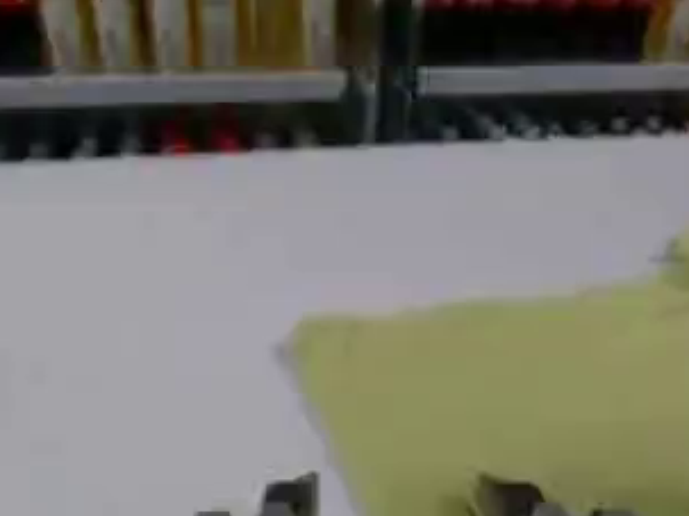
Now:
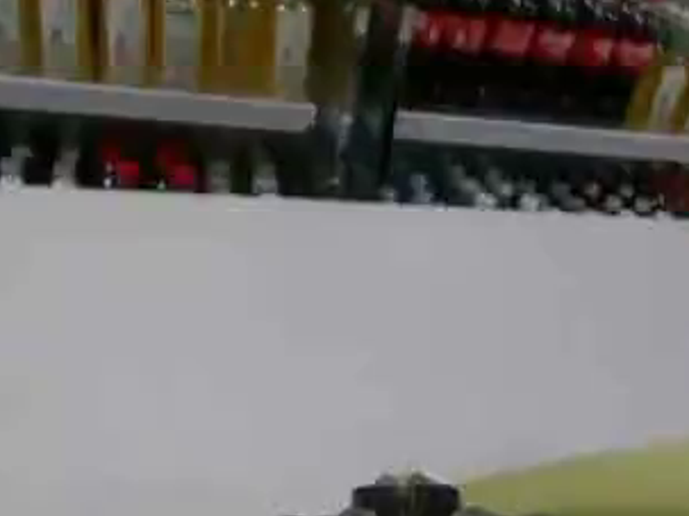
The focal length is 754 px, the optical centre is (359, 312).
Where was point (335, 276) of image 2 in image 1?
[357, 204]
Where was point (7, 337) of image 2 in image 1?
[109, 265]
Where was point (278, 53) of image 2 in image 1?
[306, 28]
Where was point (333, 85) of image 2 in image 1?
[358, 54]
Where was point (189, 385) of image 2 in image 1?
[246, 287]
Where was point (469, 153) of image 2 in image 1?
[495, 102]
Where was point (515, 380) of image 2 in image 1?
[503, 268]
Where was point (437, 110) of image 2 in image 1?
[459, 64]
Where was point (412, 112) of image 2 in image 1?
[435, 69]
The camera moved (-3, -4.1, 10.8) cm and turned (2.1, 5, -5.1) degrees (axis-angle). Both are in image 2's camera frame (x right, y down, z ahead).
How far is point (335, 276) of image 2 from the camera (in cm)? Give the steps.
Match in image 1: (357, 204)
Lens distortion: small
Corrected for the turn = (357, 204) rotated by (-2.1, -5, 5.1) degrees = (300, 229)
Disparity in y = 229 - 276 = -47 px
Pixels from centre = 229 - 312 = -83 px
Depth = (focal length * move down - pixels from centre * move ahead) / disparity = (754 * (-4.1) - (-83) * 10.8) / (-47) = (-3091.4 - (-896.4)) / (-47) = -2195 / (-47) = 46.7 cm
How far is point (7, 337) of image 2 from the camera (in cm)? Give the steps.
Match in image 1: (109, 265)
Lens distortion: small
Corrected for the turn = (109, 265) rotated by (-2.1, -5, 5.1) degrees = (38, 266)
Disparity in y = 266 - 337 = -71 px
Pixels from centre = 266 - 312 = -46 px
Depth = (focal length * move down - pixels from centre * move ahead) / disparity = (754 * (-4.1) - (-46) * 10.8) / (-71) = (-3091.4 - (-496.8)) / (-71) = -2594.6 / (-71) = 36.5 cm
